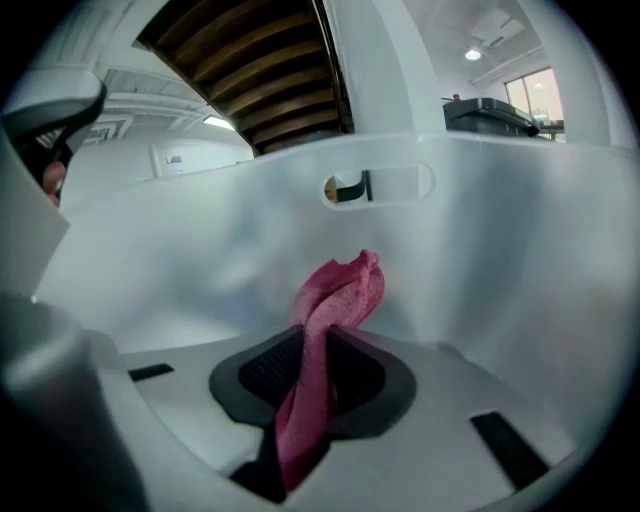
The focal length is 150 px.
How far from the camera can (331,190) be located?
32.92 inches

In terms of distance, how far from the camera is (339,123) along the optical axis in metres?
1.511

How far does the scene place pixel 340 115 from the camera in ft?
4.519

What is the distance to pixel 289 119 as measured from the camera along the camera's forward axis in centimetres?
149.5

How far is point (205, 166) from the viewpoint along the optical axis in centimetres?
225.0

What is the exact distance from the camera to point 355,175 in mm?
974

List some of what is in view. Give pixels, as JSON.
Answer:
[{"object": "pink towel", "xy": [329, 321]}]

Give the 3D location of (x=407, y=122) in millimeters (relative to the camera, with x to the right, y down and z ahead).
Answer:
(241, -353, 297)

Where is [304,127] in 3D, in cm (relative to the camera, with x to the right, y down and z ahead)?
(-17.2, -154.7, 155.1)

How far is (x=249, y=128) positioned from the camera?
1.444 meters

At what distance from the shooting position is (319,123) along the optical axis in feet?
4.953
